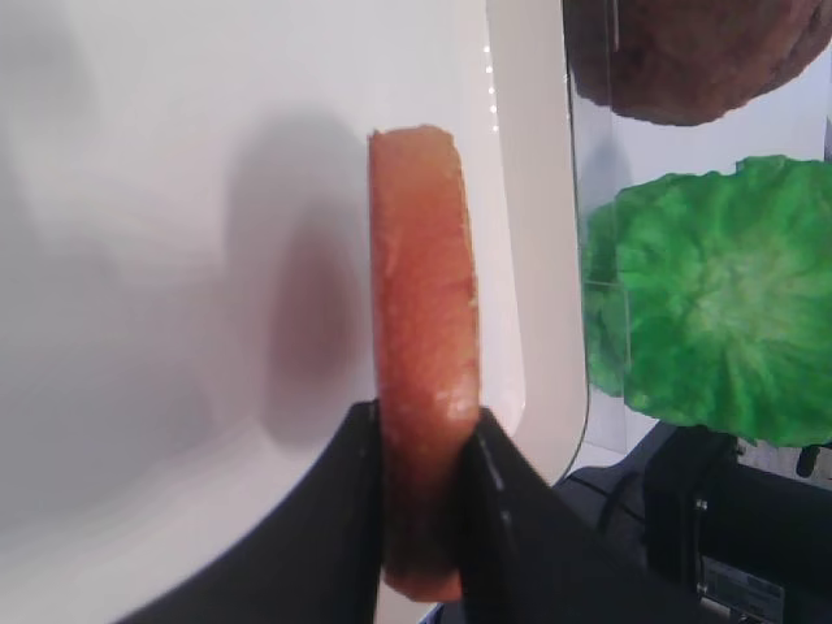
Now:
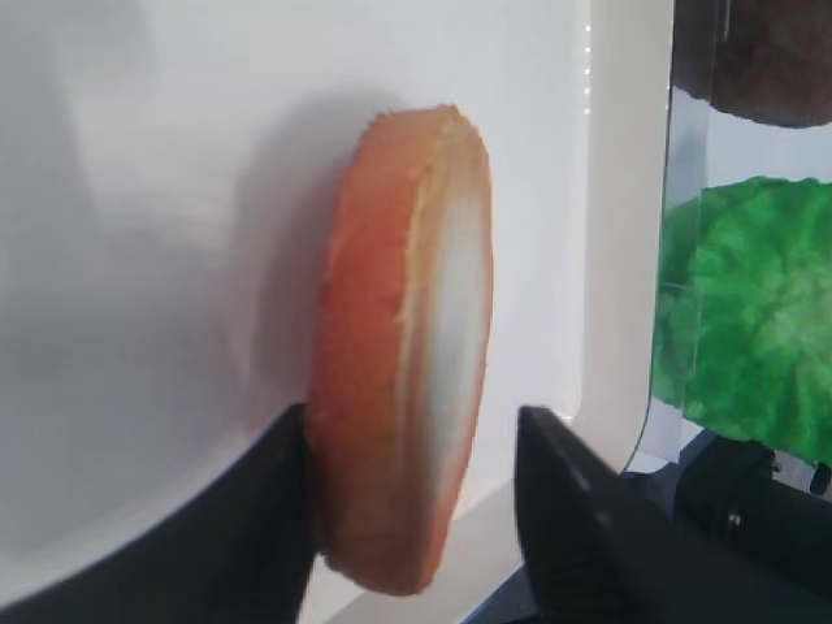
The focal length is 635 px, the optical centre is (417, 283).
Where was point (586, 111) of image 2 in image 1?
[496, 125]
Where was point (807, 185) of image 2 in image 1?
[711, 178]
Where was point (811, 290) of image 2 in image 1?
[729, 276]
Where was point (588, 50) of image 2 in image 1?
[490, 68]
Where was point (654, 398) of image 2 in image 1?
[596, 392]
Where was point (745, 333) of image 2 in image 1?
[674, 322]
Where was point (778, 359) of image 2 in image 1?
[708, 344]
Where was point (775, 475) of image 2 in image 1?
[740, 458]
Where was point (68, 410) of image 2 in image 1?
out of view
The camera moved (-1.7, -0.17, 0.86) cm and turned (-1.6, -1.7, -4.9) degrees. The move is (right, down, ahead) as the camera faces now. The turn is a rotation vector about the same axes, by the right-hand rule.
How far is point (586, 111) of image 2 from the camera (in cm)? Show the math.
Same point in image 1: (496, 125)
Lens distortion: small
Corrected for the turn = (496, 125) rotated by (1.6, 1.7, 4.9) degrees = (530, 114)
Parallax in x = 530 − 586 = -56 px
Pixels from centre = 530 − 417 = 113 px
Depth = (focal length × move right − pixels from centre × move ahead) ÷ parallax = (635 × (-1.7) − 113 × 0.86) ÷ (-56) = (-1079.5 − 97.18) ÷ (-56) = -1176.68 ÷ (-56) = 21.0 cm
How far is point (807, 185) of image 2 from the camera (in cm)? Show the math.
Same point in image 1: (711, 178)
Lens distortion: small
Corrected for the turn = (711, 178) rotated by (1.6, 1.7, 4.9) degrees = (744, 185)
Parallax in x = 744 − 807 = -63 px
Pixels from centre = 744 − 417 = 327 px
Depth = (focal length × move right − pixels from centre × move ahead) ÷ parallax = (635 × (-1.7) − 327 × 0.86) ÷ (-63) = (-1079.5 − 281.22) ÷ (-63) = -1360.72 ÷ (-63) = 21.6 cm
